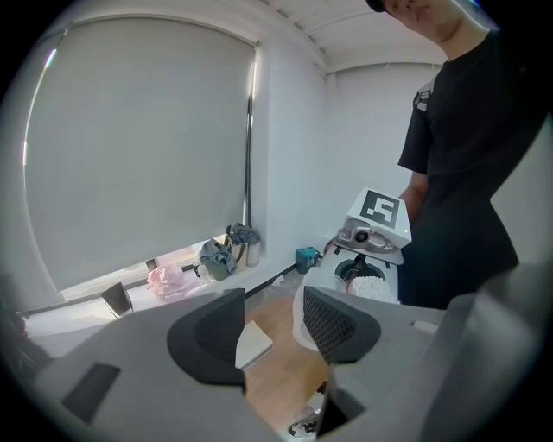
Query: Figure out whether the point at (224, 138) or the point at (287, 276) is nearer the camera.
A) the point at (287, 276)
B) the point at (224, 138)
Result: B
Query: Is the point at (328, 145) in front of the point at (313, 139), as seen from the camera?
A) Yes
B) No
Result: B
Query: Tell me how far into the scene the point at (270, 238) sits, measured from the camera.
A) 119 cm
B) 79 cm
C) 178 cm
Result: A
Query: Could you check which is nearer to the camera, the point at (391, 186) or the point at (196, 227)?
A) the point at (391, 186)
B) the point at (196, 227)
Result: B
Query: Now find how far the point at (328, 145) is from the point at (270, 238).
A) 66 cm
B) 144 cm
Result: B
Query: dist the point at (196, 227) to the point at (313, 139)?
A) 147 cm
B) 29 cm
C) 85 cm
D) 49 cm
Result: A
